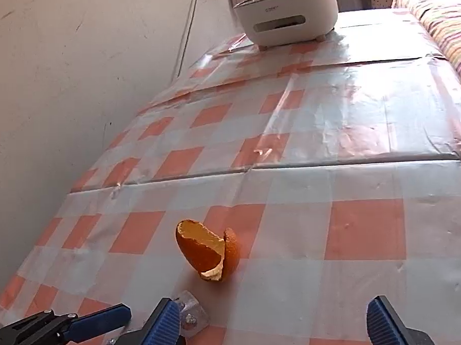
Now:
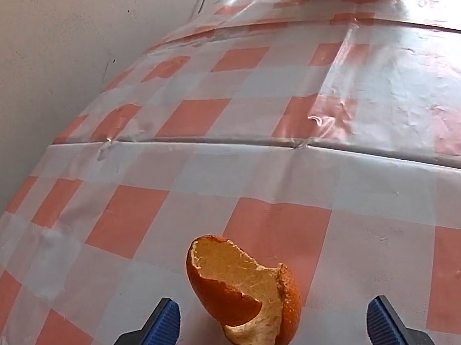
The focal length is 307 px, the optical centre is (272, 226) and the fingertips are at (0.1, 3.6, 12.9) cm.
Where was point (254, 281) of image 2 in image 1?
[216, 243]
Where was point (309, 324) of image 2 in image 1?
[251, 266]
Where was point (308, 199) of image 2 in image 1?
[251, 200]
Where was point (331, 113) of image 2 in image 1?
[270, 145]
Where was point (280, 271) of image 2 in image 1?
[226, 231]
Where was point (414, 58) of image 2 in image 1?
[336, 93]
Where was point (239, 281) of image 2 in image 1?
[205, 241]
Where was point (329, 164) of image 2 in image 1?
[266, 178]
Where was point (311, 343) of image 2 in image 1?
[252, 276]
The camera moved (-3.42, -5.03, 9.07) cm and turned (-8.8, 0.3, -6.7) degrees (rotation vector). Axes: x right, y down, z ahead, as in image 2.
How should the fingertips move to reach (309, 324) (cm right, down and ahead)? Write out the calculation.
Match in image 1: (251, 266)
Lens distortion: small
Without the rotation = (251, 266) rotated by (8.8, -0.3, 6.7) degrees = (248, 216)
Shift in y = 216 - 324 = -108 px
Pixels from centre = 216 - 226 = -10 px
Depth = (focal length * move down - pixels from centre * move ahead) / shift = (307 * (-5.03) - (-10) * 9.07) / (-108) = (-1544.21 - (-90.7)) / (-108) = -1453.51 / (-108) = 13.5 cm
Right of the camera ~ 1.7 cm
Down from the camera ~ 4.5 cm
From the fingertips = (right, down, depth) - fingertips = (1.7, 4.5, 13.5) - (0.1, 3.6, 12.9) = (1.6, 0.9, 0.6) cm
Is that point where the fingertips would close? yes
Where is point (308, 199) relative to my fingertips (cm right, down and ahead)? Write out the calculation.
Match in image 1: (251, 200)
Lens distortion: small
Without the rotation = (251, 200) rotated by (8.8, -0.3, 6.7) degrees = (255, 149)
Shift in x = 255 - 308 = -53 px
Pixels from centre = 255 - 272 = -17 px
Depth = (focal length * move right - pixels from centre * move ahead) / shift = (307 * (-3.42) - (-17) * 9.07) / (-53) = (-1049.94 - (-154.19)) / (-53) = -895.75 / (-53) = 16.9 cm
Right of the camera = (x - centre x) * depth / focal length = (308 - 272) * 16.9 / 307 = 2.0 cm
Down from the camera = (y - centre y) * depth / focal length = (199 - 226) * 16.9 / 307 = -1.5 cm
From the fingertips = (right, down, depth) - fingertips = (2.0, -1.5, 16.9) - (0.1, 3.6, 12.9) = (1.9, -5.1, 4.0) cm
Is that point where the fingertips would close? no
